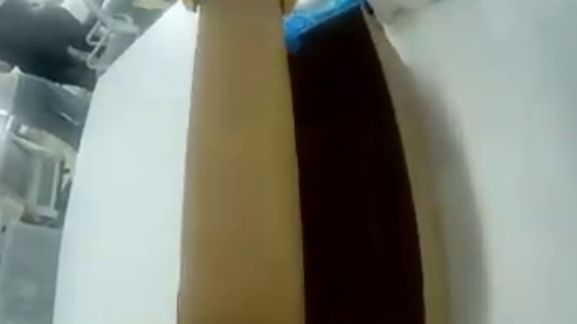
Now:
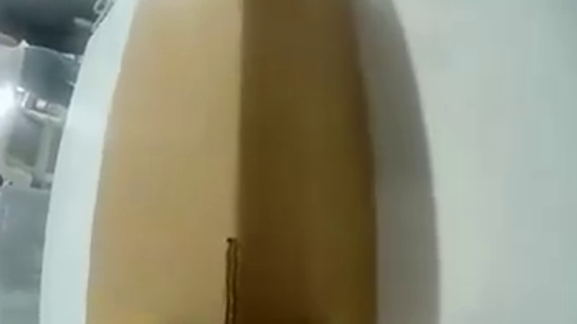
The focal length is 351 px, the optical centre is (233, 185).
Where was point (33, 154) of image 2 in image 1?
[25, 184]
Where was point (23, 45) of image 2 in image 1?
[16, 72]
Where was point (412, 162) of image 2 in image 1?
[457, 242]
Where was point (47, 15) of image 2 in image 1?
[40, 42]
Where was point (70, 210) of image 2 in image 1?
[92, 252]
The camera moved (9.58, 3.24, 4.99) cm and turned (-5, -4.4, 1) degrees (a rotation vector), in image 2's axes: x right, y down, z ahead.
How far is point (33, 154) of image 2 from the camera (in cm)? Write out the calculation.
Same point in image 1: (25, 184)
Lens distortion: too large to triangulate
Estimated depth ≈ 195.2 cm
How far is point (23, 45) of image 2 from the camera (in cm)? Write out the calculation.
Same point in image 1: (16, 72)
Lens distortion: too large to triangulate
Estimated depth ≈ 200.3 cm
